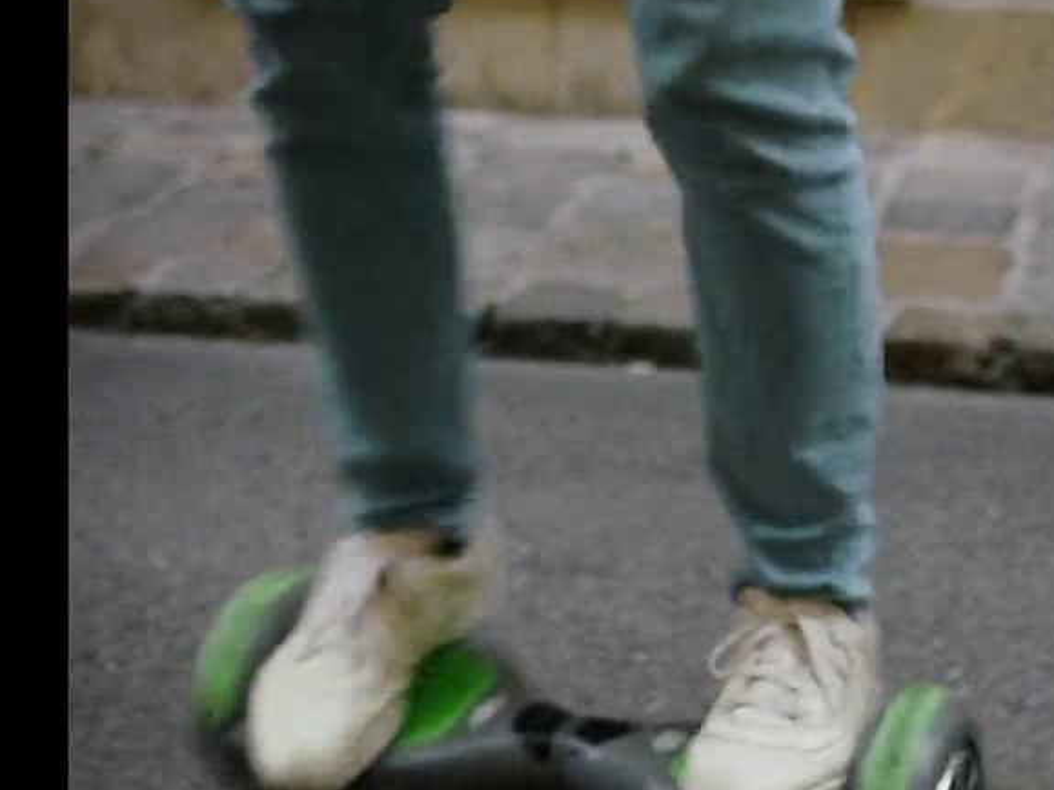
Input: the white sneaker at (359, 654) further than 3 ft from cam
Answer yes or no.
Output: yes
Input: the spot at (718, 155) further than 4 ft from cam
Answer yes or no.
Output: yes
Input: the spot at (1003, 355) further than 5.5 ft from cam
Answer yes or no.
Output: yes
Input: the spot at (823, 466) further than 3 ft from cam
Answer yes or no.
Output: yes
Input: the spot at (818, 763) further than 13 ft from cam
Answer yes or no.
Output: no
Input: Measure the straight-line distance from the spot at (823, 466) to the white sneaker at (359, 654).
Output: 1.2 ft
